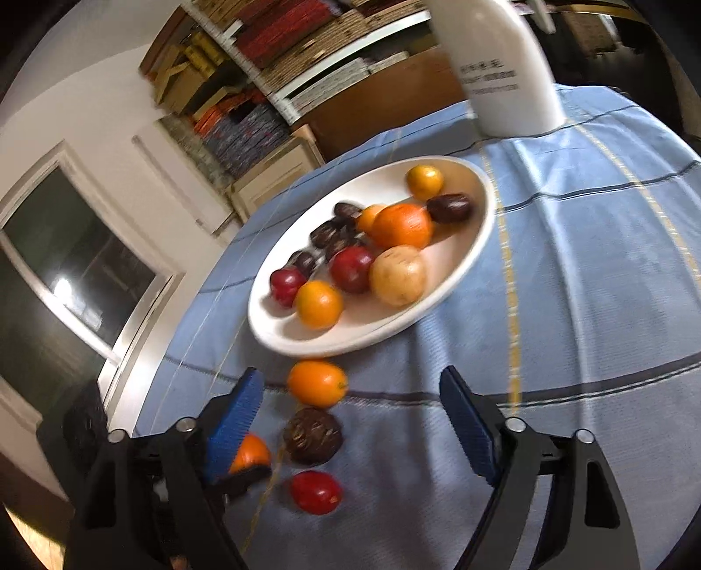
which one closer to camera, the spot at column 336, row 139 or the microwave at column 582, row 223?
not in the image
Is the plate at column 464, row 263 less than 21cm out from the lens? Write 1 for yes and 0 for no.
1
